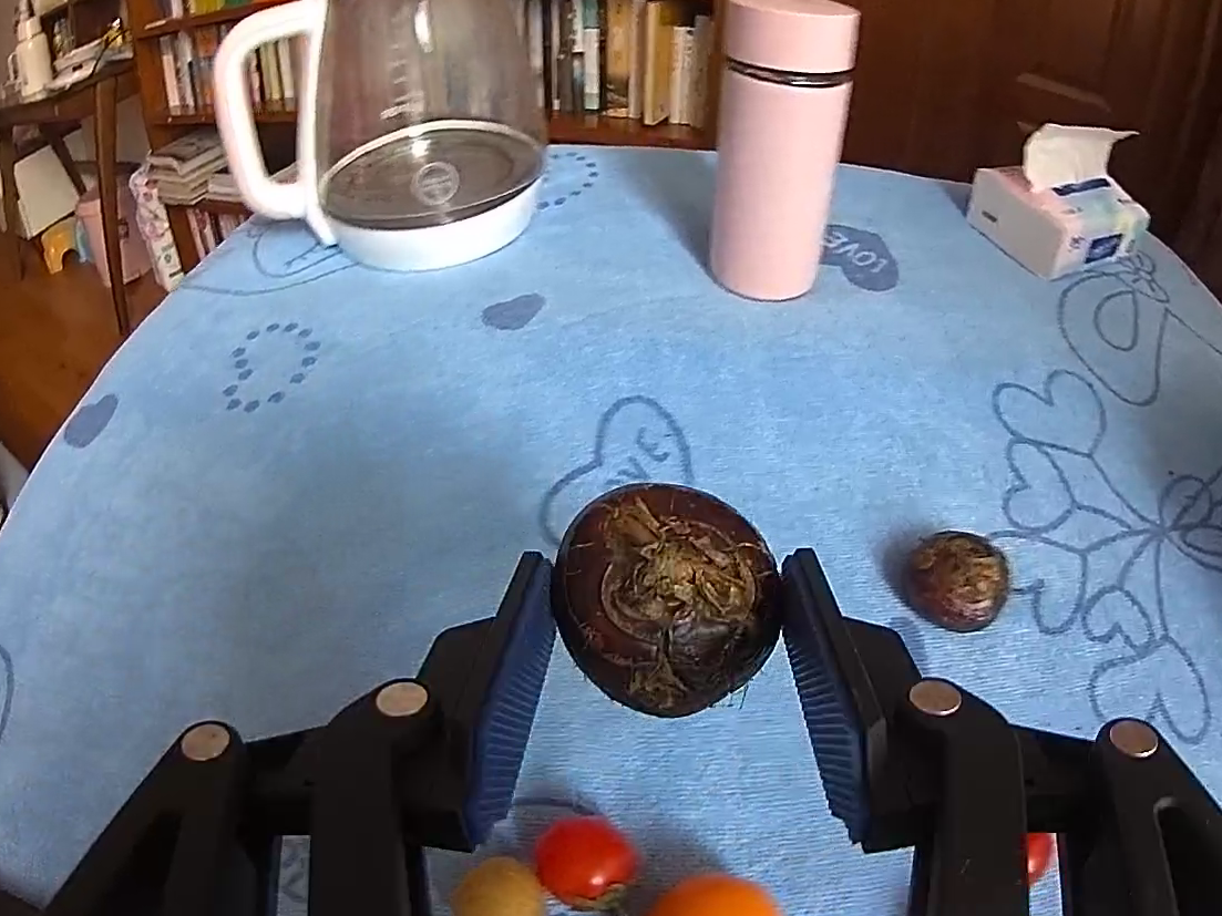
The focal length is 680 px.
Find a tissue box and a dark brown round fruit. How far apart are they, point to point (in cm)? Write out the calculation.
Tissue box: pixel (1057, 213), depth ≈ 39.5 cm
Dark brown round fruit: pixel (666, 600), depth ≈ 10.5 cm
Offset across the image ≈ 30.4 cm
Depth offset = 39.5 − 10.5 = 29.0 cm
Distance = √(offset across the image² + depth offset²) = √(30.4² + 29.0²) = 42.0 cm
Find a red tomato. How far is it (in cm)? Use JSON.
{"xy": [586, 861], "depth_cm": 14.3}
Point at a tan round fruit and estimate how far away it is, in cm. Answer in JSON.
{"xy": [497, 902], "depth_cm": 13.2}
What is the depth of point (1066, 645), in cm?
21.4
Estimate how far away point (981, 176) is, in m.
0.45
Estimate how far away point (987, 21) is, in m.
0.94
